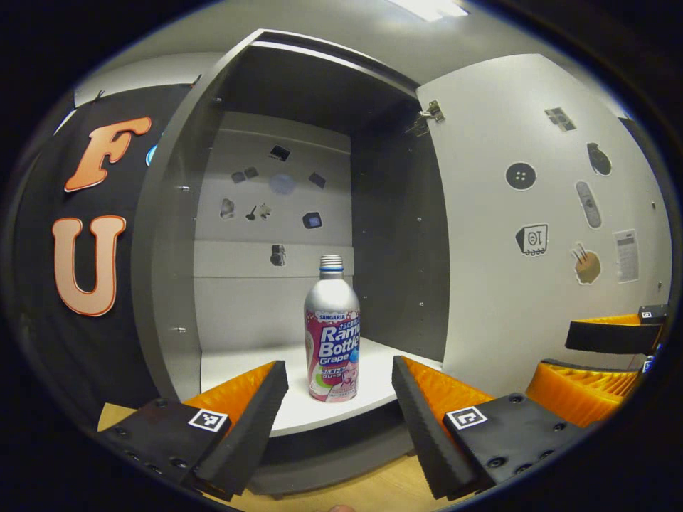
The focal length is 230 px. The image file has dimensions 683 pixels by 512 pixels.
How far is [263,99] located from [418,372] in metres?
0.57

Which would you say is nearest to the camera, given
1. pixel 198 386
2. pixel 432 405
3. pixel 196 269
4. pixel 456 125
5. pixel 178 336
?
pixel 432 405

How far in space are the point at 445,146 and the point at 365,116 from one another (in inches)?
9.66

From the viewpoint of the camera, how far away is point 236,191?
1.351ft

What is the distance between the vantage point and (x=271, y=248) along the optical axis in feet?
1.43

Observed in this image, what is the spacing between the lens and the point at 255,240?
1.393 ft

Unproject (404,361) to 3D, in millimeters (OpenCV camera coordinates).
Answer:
(41, 78, 131)

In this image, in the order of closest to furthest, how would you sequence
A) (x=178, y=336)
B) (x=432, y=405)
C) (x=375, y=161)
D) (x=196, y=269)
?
(x=432, y=405) < (x=178, y=336) < (x=196, y=269) < (x=375, y=161)

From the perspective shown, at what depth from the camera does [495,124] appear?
218mm

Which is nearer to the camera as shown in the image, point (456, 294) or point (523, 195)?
point (523, 195)

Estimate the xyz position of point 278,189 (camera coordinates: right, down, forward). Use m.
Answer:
(-0.134, -0.161, 0.458)

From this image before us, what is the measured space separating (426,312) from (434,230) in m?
0.15

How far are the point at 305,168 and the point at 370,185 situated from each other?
156 mm

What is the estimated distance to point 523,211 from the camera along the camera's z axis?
0.680ft

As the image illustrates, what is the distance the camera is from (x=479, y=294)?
0.26 meters

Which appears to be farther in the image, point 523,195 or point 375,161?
point 375,161

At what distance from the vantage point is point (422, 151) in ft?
1.16

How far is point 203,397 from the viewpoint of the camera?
0.259ft

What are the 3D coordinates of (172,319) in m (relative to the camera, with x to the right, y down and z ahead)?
(-0.151, 0.063, 0.156)

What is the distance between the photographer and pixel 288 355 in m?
0.39

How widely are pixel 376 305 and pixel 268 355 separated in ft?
0.79

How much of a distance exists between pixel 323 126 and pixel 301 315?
20.82 inches

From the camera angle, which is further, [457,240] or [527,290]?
[457,240]
